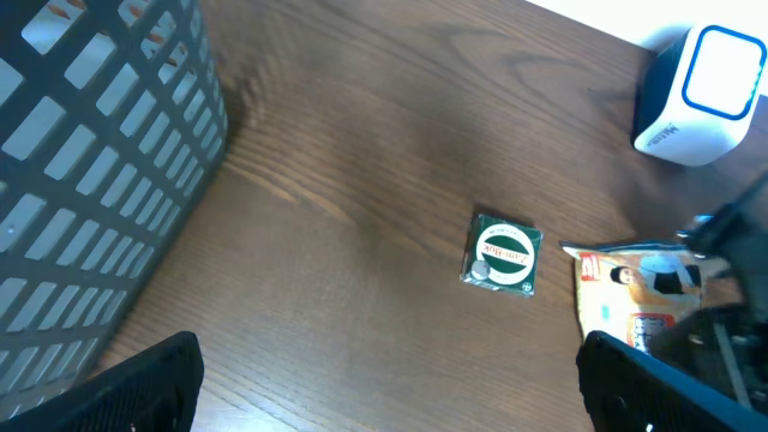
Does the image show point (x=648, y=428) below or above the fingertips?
below
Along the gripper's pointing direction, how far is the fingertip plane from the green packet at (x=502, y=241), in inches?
9.5
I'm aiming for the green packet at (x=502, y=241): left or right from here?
right
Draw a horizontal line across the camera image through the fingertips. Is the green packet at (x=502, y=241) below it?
no
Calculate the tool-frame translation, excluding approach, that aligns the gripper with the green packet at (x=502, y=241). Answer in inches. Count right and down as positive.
[4.2, 4.2]
